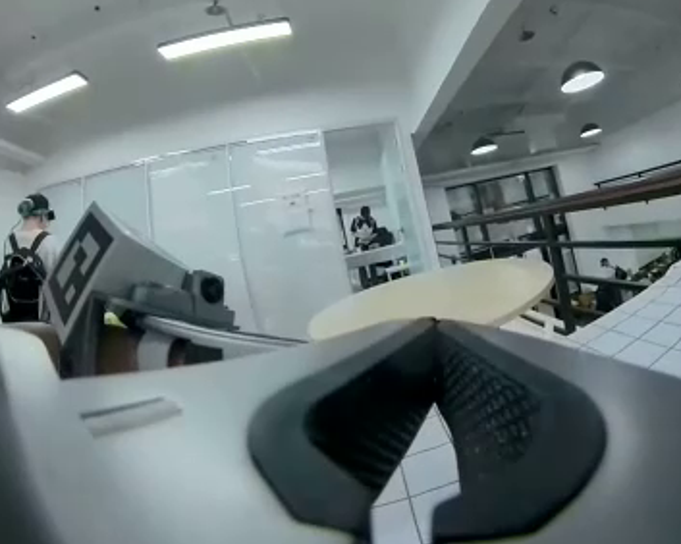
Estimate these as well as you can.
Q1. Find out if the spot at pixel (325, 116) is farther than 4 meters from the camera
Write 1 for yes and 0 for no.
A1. 0

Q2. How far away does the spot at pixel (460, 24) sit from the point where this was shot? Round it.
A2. about 1.3 meters

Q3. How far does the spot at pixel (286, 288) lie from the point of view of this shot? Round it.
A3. about 3.4 meters

